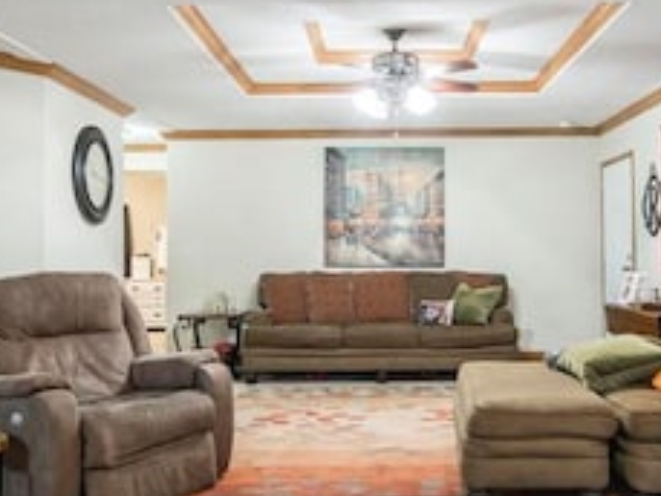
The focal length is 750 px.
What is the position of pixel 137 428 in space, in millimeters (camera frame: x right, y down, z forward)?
(-827, 785, 3312)

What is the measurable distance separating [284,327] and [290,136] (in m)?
1.97

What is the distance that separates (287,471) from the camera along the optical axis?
13.0ft

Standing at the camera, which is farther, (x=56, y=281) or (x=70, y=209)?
(x=70, y=209)

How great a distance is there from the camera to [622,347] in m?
3.72

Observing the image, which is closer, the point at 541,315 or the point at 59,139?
the point at 59,139

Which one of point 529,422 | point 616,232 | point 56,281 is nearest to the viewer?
point 529,422

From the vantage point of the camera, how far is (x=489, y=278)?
7.18 metres

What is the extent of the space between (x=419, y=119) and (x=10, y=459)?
15.7ft

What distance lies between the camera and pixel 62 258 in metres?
5.26

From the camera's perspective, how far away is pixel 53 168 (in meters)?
5.17

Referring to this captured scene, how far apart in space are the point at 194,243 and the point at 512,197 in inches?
128

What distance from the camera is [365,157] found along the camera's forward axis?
7544mm

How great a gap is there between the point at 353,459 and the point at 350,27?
2551 mm

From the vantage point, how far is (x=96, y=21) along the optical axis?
13.6ft

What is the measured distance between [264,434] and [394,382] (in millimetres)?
2189

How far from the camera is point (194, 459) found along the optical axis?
3.58 m

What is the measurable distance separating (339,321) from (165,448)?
11.9ft

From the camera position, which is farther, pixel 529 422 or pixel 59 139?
pixel 59 139

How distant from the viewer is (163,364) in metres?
3.90

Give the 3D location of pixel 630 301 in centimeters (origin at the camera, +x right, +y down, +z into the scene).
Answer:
(246, 44, 595)

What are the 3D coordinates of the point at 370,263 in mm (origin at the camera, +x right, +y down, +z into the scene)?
(435, 164, 7573)

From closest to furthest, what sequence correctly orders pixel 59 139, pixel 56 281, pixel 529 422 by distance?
pixel 529 422, pixel 56 281, pixel 59 139
